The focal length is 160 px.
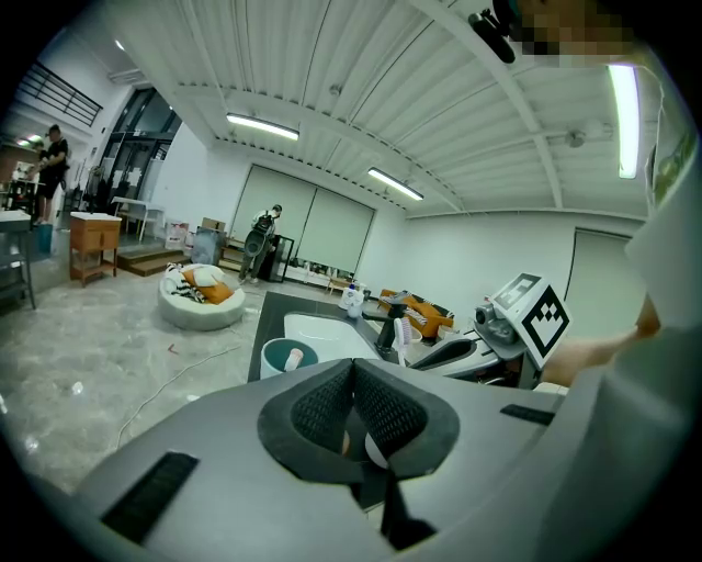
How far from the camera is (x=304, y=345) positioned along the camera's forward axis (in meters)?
0.247

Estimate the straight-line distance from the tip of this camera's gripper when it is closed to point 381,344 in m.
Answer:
0.509

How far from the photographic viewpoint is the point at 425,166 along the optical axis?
2414 mm

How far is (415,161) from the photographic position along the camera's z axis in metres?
2.374

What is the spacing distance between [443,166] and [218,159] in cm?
485.8

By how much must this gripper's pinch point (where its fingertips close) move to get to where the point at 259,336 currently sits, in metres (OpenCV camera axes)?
(-0.262, 0.105, 0.306)

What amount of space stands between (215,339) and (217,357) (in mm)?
246

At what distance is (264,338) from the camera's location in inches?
16.46

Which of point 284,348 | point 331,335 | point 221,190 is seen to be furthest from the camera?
point 221,190

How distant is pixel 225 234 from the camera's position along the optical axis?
3231 mm

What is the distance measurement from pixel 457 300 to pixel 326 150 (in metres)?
4.017

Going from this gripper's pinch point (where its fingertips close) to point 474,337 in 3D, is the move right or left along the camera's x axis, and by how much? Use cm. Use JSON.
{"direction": "right", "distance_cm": 15.3}

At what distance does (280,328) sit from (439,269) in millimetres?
3866

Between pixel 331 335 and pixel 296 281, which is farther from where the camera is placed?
pixel 296 281

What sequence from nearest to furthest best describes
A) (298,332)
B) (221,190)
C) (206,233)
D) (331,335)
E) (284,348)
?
1. (284,348)
2. (298,332)
3. (331,335)
4. (206,233)
5. (221,190)

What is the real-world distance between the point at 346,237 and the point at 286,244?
1.654m

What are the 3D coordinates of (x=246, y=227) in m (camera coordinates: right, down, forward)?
(-2.574, -1.276, 3.615)

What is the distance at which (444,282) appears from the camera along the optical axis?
133.39 inches

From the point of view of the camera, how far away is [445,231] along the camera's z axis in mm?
3595

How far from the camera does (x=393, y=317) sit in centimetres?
56.5

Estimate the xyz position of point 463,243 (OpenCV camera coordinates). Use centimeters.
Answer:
(241.4, -78.0, 312.8)

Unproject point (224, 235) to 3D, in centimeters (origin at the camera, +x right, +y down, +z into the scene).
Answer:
(-287.7, -100.4, 319.4)

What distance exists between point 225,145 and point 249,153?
685 mm

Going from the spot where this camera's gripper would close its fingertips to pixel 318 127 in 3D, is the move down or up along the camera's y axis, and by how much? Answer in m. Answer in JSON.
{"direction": "up", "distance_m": 2.246}

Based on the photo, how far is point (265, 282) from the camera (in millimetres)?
3371

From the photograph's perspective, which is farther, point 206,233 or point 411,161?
point 206,233

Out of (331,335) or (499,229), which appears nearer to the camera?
(331,335)
